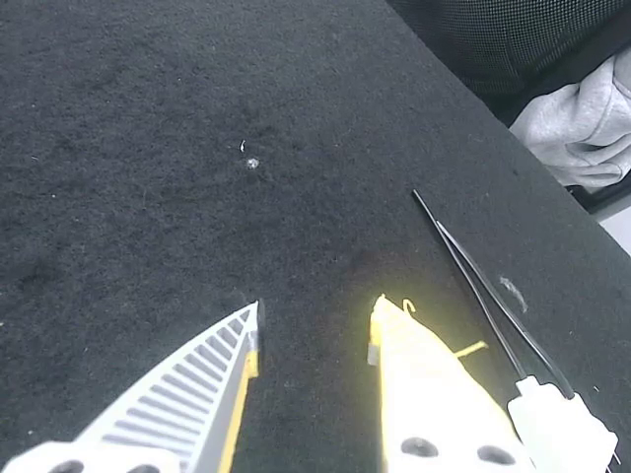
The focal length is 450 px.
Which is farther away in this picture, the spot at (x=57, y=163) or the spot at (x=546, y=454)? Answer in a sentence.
Of the spot at (x=57, y=163) and the spot at (x=546, y=454), the camera is farther from the spot at (x=546, y=454).
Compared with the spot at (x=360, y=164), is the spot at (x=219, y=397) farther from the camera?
No
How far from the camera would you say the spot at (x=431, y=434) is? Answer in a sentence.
From where the picture was taken, the spot at (x=431, y=434) is about 8.2 cm away.
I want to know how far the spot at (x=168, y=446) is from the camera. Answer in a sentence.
The camera's distance to the spot at (x=168, y=446) comes out to 7.8 cm.
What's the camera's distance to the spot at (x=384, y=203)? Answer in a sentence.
As far as I can tell, the spot at (x=384, y=203) is 27.1 cm from the camera.
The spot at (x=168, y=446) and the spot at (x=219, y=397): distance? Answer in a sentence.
The segment joining the spot at (x=168, y=446) and the spot at (x=219, y=397) has a length of 1.6 cm.
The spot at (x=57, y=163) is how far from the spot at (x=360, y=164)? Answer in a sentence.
Taking depth into account, the spot at (x=360, y=164) and the spot at (x=57, y=163) are 16.4 cm apart.
